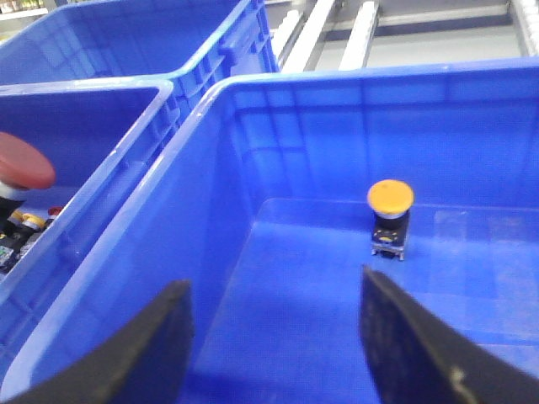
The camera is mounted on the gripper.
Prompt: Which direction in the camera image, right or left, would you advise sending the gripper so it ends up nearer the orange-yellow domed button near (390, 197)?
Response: right

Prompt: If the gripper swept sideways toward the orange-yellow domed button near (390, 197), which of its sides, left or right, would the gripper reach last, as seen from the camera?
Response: right

